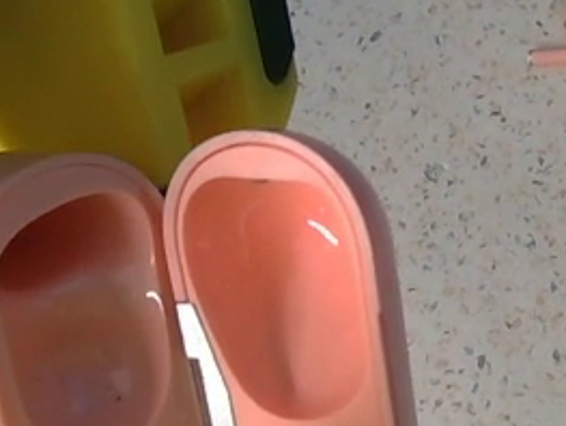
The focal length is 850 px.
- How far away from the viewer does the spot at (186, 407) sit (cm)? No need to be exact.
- about 10cm
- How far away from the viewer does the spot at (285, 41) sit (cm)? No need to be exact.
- about 11cm
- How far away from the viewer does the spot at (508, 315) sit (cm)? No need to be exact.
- about 29cm
